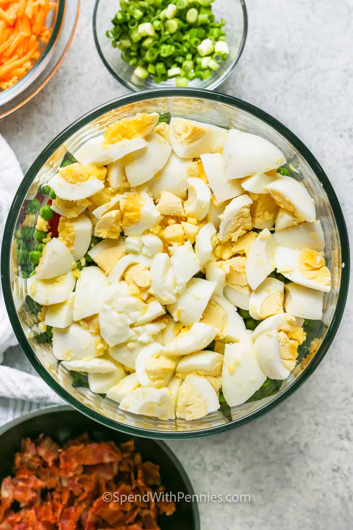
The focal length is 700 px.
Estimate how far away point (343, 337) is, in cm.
49.6
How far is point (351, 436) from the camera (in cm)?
50.2
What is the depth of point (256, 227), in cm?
43.1
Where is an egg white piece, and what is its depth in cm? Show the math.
Location: (241, 371)
Edge pixels: (237, 404), (246, 329)
Apparent size = √((246 − 237)² + (404 − 329)²) = 76 px
Real size ≈ 4.6 cm
Distance = focal length × real size / apparent size = 700 × 4.6 / 76 = 42.4 cm
